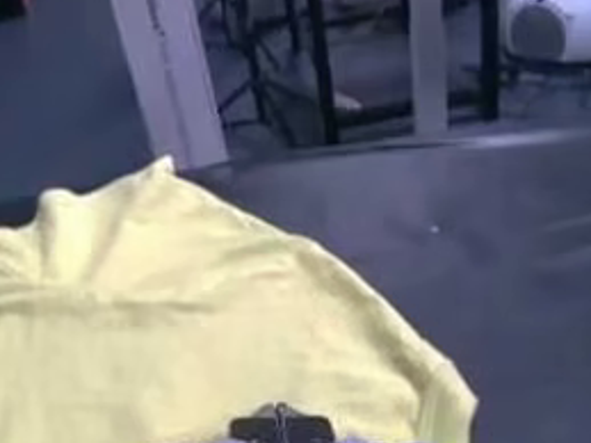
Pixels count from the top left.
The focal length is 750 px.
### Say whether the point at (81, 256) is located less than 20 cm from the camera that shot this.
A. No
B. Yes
A

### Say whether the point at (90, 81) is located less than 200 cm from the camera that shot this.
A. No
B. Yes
A

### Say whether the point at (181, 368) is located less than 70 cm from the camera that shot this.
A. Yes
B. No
A

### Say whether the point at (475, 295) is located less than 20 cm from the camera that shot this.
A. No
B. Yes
A

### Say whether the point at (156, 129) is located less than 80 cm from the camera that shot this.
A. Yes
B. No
B

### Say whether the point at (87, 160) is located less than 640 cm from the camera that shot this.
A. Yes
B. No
A

